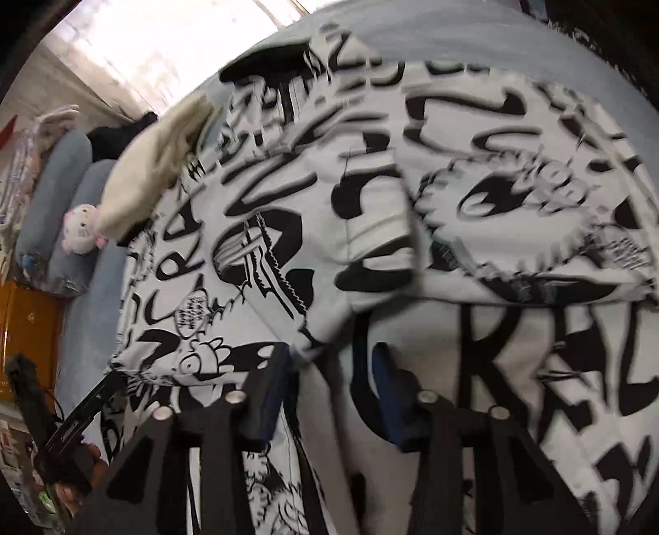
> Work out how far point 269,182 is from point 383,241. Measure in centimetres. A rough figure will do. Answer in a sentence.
Going straight from point 269,182 to point 383,241 covers 12 centimetres.
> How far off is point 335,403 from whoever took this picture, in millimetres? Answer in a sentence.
From the viewpoint of this photo, point 335,403 is 125 millimetres away.
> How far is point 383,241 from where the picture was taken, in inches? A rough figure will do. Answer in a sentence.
The z-distance from the camera to point 383,241 is 5 inches.
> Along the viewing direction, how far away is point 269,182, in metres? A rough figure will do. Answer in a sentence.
In camera coordinates, point 269,182 has a depth of 0.18 metres.
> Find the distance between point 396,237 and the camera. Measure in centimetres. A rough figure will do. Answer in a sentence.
Point 396,237 is at a depth of 11 centimetres.
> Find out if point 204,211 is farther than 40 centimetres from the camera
no
